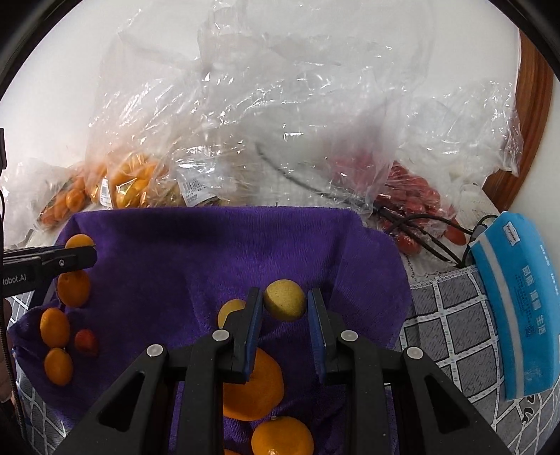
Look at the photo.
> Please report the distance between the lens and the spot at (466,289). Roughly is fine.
Looks like 12 centimetres.
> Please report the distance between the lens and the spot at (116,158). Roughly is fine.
Looks like 22 centimetres.
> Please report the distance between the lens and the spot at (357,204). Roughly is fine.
Looks like 17 centimetres.
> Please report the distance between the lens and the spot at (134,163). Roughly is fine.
Looks like 22 centimetres.
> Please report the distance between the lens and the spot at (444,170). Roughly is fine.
Looks like 19 centimetres.
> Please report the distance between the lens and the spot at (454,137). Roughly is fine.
Looks like 17 centimetres.
